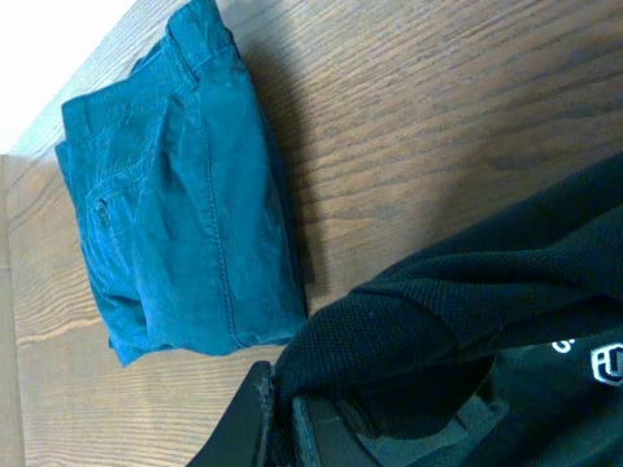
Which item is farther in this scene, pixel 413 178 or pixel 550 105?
pixel 413 178

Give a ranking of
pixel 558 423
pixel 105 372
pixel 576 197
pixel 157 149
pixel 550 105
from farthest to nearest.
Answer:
pixel 105 372
pixel 157 149
pixel 550 105
pixel 558 423
pixel 576 197

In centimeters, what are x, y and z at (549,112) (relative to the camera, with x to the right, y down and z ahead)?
(12.8, -6.6, 23.6)

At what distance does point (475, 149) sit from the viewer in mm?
257

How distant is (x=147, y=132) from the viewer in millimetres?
315

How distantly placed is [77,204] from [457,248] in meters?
0.368

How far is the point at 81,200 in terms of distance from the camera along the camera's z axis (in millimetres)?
384

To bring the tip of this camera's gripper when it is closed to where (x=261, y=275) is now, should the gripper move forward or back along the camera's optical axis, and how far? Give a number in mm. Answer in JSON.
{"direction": "forward", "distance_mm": 172}

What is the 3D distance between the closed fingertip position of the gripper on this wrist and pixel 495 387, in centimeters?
17.3

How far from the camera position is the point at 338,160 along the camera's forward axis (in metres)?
0.313

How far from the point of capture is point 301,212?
331mm

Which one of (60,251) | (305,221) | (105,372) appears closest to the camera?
(305,221)

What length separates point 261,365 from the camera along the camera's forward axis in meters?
0.088

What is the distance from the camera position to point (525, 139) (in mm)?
243

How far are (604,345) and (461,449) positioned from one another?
0.276 feet

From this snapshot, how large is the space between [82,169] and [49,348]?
35.2cm

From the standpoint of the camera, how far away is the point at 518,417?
223mm

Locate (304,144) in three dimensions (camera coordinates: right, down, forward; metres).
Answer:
(-0.006, -0.070, 0.331)

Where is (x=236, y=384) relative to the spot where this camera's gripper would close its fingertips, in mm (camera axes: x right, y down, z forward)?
(-59, 99, 272)

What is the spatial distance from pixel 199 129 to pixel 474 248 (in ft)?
0.670

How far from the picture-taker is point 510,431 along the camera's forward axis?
0.729 feet

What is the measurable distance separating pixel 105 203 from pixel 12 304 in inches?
20.07

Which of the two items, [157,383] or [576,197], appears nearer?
[576,197]

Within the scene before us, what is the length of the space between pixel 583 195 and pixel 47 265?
26.04 inches

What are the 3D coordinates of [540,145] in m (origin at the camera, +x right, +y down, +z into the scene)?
(0.125, -0.048, 0.238)

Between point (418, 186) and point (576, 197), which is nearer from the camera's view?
point (576, 197)

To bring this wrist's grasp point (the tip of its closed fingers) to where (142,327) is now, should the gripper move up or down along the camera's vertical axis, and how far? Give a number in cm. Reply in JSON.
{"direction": "down", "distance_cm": 5.0}
